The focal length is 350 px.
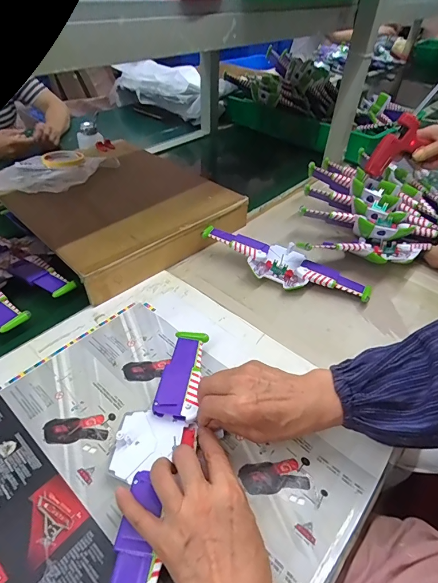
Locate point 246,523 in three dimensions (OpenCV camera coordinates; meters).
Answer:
(0.022, 0.186, 0.278)

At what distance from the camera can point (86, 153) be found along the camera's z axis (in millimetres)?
861

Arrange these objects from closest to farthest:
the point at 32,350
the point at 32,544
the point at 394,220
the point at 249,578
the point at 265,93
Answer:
the point at 249,578 → the point at 32,544 → the point at 32,350 → the point at 394,220 → the point at 265,93

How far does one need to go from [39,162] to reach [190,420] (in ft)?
2.155

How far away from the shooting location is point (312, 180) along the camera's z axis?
2.555 feet

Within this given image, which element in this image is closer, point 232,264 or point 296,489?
point 296,489

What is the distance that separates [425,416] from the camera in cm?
31.1

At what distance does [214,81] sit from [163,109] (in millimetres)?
218

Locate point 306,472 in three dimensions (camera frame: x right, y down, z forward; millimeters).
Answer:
(92, 190, 364)

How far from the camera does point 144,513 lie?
11.53 inches

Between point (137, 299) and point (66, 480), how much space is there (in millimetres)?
268

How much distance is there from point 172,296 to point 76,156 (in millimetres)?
466

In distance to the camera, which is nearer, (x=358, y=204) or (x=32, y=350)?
(x=32, y=350)

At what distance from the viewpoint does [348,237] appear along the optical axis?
0.692m

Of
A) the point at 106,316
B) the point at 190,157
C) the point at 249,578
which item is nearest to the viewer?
the point at 249,578

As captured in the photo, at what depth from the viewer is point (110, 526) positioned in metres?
0.323

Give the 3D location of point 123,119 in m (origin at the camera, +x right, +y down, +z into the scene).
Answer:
(-0.364, -0.656, 1.322)

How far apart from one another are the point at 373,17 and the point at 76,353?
807 mm

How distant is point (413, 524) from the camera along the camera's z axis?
0.395 m

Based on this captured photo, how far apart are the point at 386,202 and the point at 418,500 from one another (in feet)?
3.202

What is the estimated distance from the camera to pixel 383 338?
1.661ft

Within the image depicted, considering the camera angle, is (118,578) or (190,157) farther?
(190,157)

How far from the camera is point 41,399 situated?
0.412m
